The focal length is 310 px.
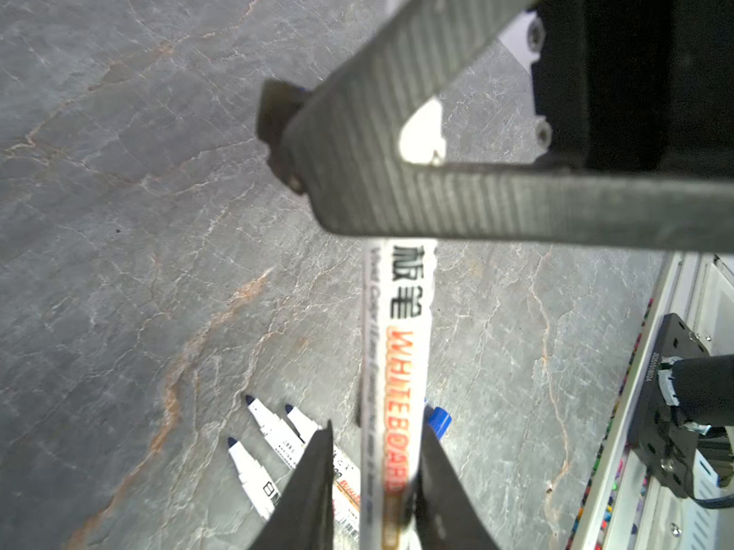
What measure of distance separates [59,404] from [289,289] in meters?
0.135

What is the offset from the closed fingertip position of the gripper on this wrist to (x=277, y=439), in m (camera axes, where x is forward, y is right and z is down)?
(0.090, -0.052, 0.041)

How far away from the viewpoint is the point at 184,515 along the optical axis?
16.8cm

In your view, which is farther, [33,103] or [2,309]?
[33,103]

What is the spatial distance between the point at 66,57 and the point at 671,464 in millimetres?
610

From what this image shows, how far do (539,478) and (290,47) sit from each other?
43.2 centimetres

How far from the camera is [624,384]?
0.327 metres

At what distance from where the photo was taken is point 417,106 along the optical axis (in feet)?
0.131

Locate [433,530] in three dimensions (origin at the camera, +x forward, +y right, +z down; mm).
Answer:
(69, 15, 53)

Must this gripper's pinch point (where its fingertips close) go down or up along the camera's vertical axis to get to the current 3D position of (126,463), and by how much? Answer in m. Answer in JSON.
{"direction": "down", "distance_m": 0.044}

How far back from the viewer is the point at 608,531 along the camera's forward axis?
0.264m

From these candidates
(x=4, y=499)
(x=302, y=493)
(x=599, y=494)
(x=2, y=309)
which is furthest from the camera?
(x=599, y=494)

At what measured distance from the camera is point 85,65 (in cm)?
22.8

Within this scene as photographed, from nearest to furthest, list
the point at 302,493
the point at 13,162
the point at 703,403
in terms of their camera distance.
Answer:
the point at 302,493, the point at 13,162, the point at 703,403

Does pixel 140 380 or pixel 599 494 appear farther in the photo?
pixel 599 494

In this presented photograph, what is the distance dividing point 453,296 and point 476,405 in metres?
0.086

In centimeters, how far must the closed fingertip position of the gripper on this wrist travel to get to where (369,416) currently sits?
3.5

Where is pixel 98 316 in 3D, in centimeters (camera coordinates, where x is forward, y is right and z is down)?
(18.2, -15.8, 2.2)

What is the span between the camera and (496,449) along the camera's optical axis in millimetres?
247

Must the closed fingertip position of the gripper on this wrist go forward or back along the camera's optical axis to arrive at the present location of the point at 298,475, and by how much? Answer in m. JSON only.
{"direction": "back", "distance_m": 0.018}

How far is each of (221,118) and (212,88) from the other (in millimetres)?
30

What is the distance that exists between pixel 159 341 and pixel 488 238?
0.207m

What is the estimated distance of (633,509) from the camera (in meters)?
0.281

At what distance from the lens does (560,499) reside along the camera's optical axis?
0.254 meters

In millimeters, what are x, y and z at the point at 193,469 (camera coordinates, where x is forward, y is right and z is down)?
(175, -97, 102)

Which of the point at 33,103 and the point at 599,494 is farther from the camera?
the point at 599,494

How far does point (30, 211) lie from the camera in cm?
18.7
